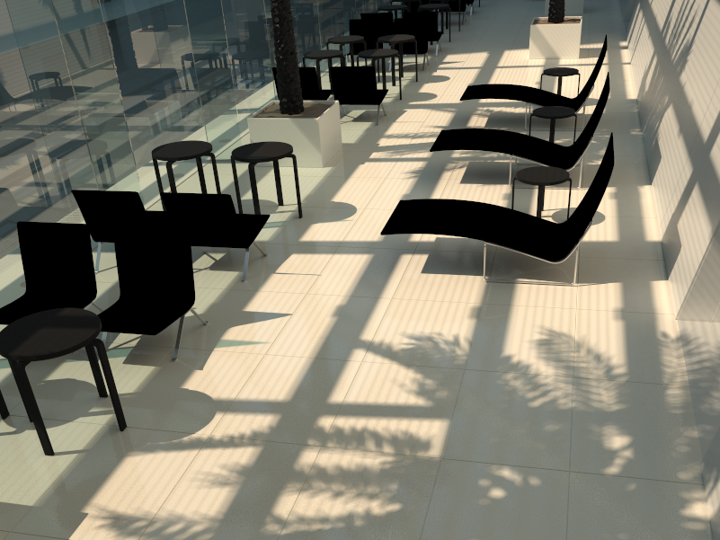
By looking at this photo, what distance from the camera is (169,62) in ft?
34.0

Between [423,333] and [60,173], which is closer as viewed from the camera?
[423,333]

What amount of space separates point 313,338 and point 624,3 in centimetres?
1837

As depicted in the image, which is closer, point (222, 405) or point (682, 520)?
point (682, 520)

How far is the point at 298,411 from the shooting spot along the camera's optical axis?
561cm

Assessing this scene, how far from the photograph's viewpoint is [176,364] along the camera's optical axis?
6.36 meters

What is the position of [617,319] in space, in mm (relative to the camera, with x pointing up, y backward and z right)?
(-417, -6582, 2177)

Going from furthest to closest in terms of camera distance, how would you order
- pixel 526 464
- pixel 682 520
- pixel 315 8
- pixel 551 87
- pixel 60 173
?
pixel 315 8
pixel 551 87
pixel 60 173
pixel 526 464
pixel 682 520

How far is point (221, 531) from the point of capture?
14.8 ft

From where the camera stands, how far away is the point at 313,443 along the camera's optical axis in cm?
525

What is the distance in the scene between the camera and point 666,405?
5.39m

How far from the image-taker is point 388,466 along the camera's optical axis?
16.3 ft

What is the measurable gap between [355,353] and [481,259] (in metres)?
2.14

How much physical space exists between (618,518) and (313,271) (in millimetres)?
4242

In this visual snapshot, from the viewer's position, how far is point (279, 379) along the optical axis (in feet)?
19.8

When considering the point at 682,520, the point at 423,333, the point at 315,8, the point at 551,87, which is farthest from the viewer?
the point at 315,8

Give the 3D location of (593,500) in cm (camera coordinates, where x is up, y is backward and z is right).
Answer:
(-138, -454, 141)

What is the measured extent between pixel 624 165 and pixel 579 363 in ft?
16.5

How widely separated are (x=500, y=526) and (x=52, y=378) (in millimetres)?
3833

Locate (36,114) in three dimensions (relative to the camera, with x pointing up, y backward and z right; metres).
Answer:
(1.44, -7.85, -3.07)

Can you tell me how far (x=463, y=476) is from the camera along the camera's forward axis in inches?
190

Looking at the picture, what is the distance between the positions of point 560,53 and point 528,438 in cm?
1305

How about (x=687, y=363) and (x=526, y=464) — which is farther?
(x=687, y=363)
